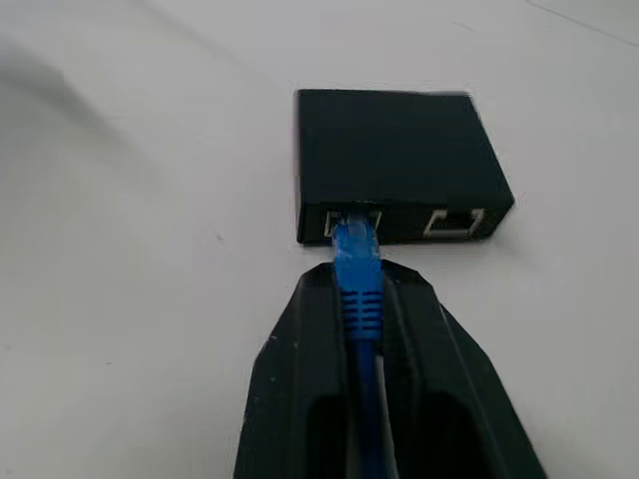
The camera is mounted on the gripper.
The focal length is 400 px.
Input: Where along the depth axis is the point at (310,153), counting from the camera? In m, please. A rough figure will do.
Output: Around 0.11 meters.
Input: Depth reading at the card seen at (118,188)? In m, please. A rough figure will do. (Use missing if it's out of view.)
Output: missing
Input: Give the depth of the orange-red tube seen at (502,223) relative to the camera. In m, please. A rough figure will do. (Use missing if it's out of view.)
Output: missing
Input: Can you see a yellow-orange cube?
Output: no
